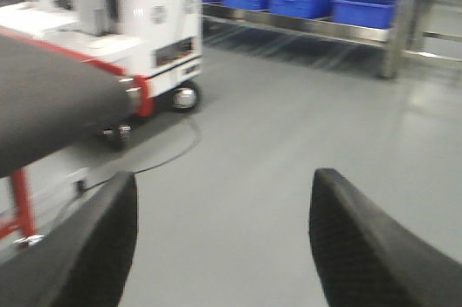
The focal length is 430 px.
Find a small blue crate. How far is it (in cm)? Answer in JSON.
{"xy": [363, 10], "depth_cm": 274.7}
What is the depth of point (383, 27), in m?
2.73
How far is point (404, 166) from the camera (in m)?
1.93
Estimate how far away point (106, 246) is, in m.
0.09
